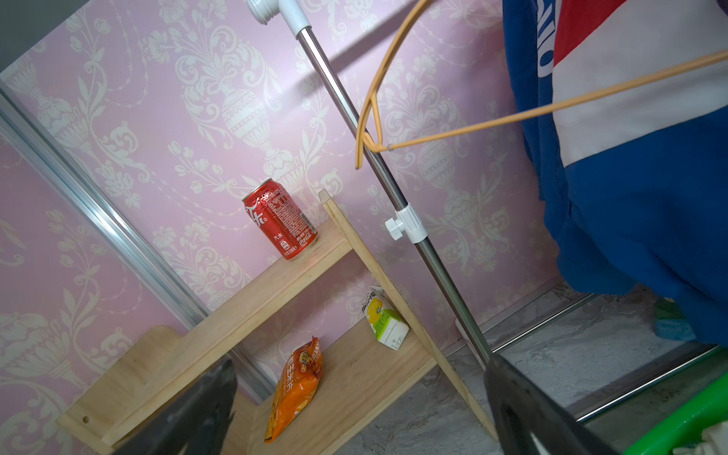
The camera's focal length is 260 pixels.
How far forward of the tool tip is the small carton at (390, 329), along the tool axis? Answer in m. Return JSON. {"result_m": 0.239}
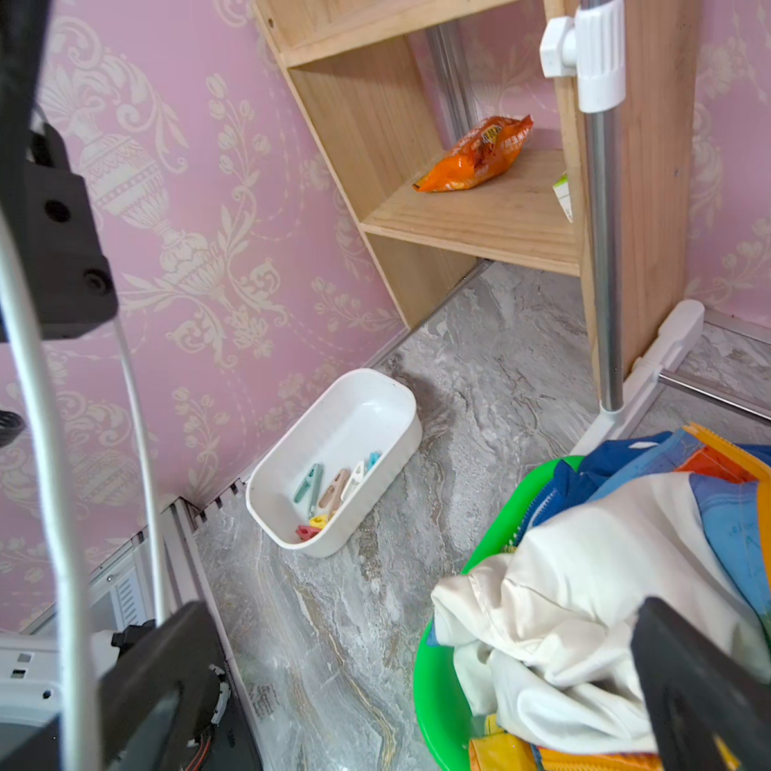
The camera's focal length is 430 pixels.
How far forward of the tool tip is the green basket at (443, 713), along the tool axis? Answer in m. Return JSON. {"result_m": 0.130}
